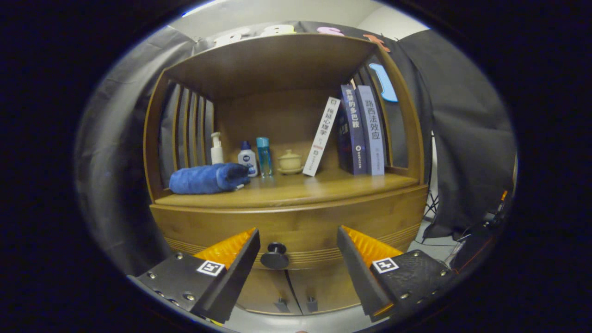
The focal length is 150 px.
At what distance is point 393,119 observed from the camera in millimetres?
606

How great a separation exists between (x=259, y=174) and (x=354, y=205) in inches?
15.59

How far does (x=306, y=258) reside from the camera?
0.20 metres

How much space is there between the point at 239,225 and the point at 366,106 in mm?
371

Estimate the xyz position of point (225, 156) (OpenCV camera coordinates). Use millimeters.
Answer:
(-296, -76, 551)

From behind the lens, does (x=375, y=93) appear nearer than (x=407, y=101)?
No

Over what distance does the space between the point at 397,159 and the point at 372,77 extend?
50.6cm

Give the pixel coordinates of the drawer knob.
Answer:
(275, 255)

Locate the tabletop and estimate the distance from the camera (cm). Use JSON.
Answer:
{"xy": [296, 187], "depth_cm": 28.8}

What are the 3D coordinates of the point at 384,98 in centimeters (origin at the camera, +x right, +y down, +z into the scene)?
(43.0, -42.9, 58.5)

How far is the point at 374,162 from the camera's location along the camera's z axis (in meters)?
0.31

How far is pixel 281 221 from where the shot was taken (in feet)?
0.65

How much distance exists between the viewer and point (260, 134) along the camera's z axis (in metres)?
0.54

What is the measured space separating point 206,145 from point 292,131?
1.065 ft

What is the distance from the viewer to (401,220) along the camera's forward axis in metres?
0.20

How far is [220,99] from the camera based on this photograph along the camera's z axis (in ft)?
1.61

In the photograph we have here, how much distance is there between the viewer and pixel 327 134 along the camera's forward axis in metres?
0.37

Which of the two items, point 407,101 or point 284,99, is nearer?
point 407,101

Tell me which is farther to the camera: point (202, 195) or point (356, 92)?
point (356, 92)
